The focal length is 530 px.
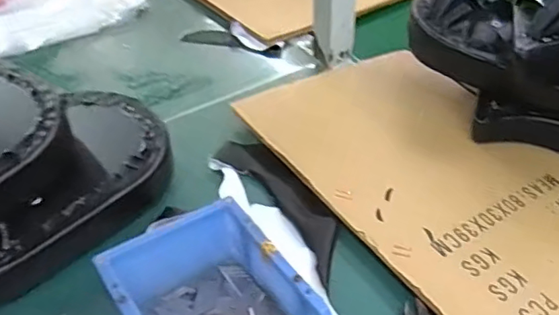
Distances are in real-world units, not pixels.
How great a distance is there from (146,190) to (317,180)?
168 millimetres

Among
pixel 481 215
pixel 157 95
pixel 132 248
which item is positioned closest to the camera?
pixel 132 248

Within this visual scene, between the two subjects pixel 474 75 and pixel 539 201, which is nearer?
pixel 539 201

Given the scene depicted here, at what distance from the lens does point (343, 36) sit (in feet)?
2.376

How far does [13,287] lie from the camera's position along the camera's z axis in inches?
18.73

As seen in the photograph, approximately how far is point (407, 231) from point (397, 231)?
0.011m

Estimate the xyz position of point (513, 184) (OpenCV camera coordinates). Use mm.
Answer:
(260, 29, 552)

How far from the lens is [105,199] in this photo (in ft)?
1.686

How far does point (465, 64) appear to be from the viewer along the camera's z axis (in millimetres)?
612

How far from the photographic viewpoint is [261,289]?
47.4 centimetres

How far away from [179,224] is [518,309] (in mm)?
300

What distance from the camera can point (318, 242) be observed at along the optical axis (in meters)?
0.510

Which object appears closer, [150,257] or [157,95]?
[150,257]

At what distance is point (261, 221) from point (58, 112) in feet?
0.670

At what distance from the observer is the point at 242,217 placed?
1.466 feet

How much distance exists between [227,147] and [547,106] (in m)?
0.367

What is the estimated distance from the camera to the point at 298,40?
0.801 m

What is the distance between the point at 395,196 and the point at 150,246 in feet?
0.796

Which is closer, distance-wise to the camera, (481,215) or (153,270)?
(153,270)

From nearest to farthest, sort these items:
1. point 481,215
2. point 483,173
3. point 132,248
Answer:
point 132,248 < point 481,215 < point 483,173

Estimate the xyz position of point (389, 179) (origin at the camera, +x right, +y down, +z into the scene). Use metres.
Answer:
(0.119, 0.024, 0.559)

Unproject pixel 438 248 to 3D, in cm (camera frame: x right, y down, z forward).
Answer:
(15.2, 8.7, 48.1)

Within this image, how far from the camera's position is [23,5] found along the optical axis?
0.802m
